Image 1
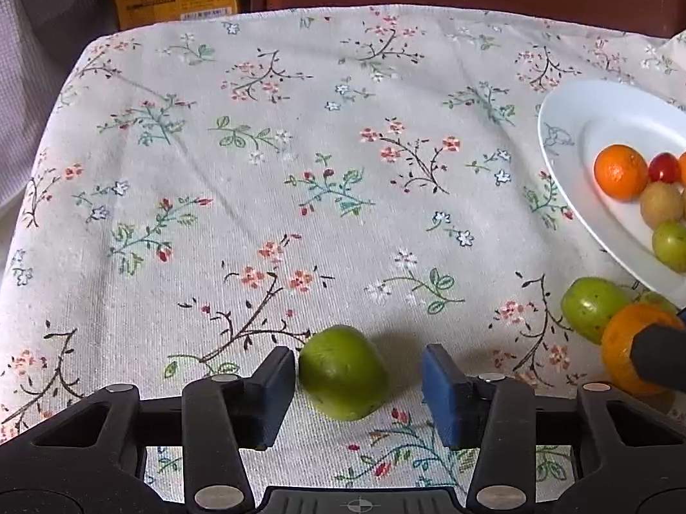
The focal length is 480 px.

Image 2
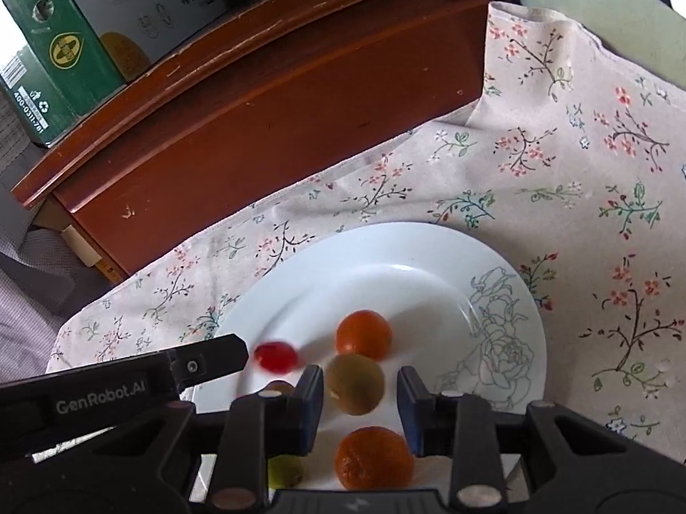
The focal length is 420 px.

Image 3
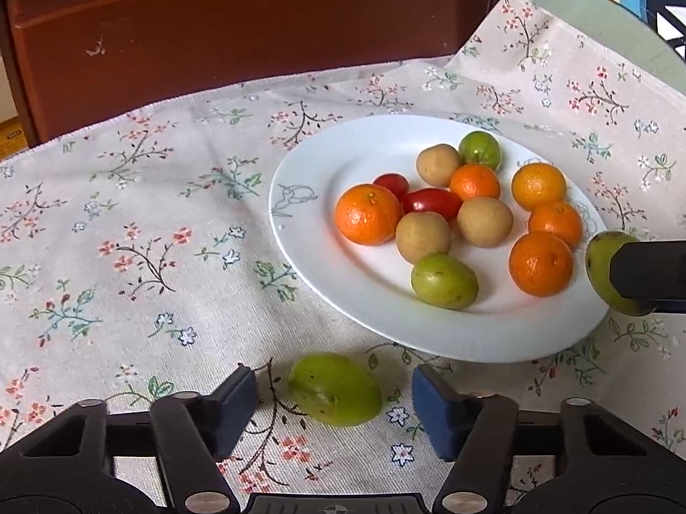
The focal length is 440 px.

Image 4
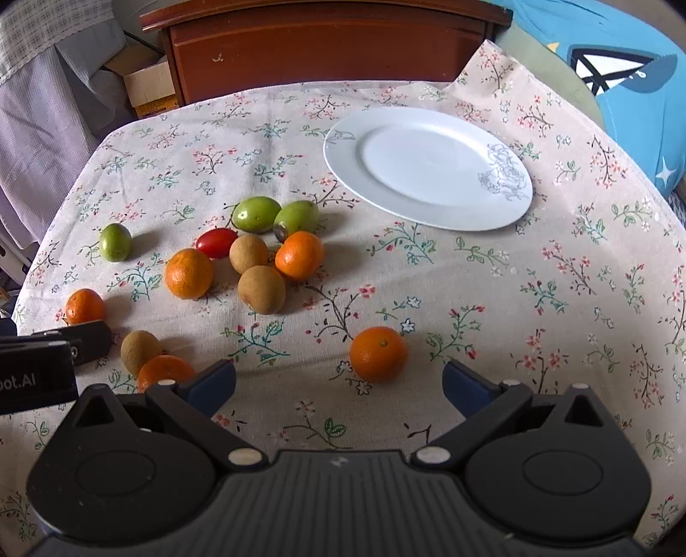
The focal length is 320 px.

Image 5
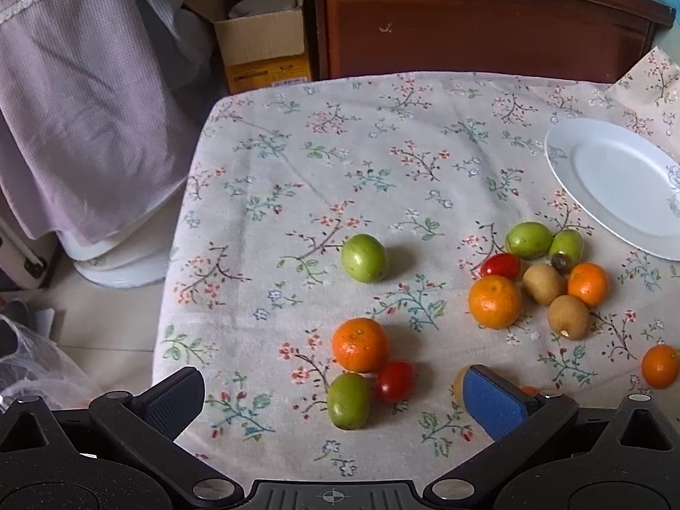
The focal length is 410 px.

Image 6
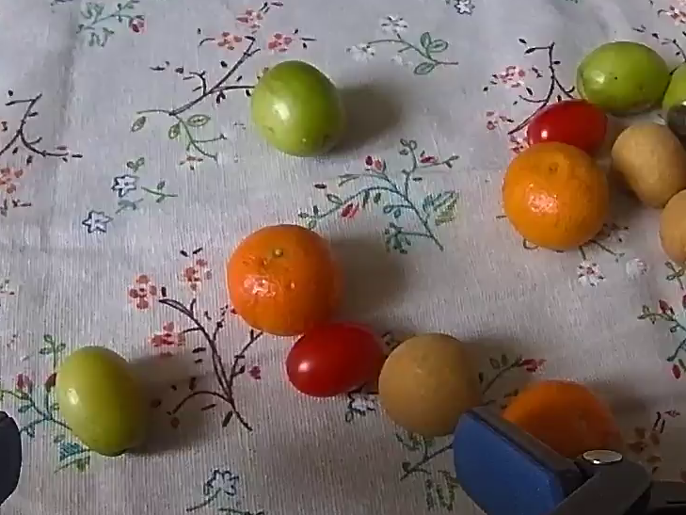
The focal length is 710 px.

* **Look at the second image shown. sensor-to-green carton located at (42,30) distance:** 208 mm
